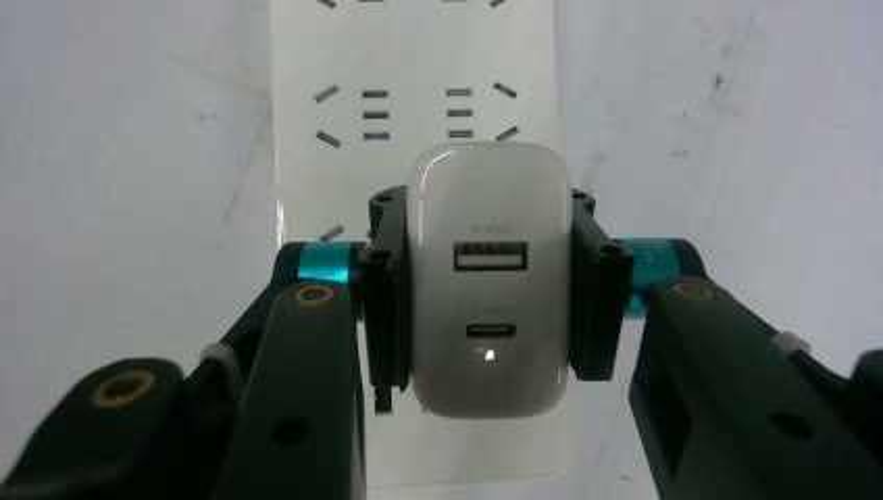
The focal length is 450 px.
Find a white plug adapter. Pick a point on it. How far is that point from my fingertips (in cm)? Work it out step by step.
Where the fingertips would meet: pixel (476, 275), depth ≈ 11.2 cm
White plug adapter: pixel (488, 190), depth ≈ 9.3 cm
Forward = object depth - fingertip depth = 9.3 - 11.2 = -1.9 cm
Right of the fingertips ≈ 0.1 cm
Down from the fingertips ≈ -1.9 cm
Distance = sqrt(forward^2 + right^2 + down^2) = sqrt((-1.9)^2 + 0.1^2 + (-1.9)^2) = 2.7 cm
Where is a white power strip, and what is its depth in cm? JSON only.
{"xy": [407, 76], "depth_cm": 13.6}
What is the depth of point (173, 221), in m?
0.159
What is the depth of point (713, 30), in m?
0.174
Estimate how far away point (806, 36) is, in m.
0.176
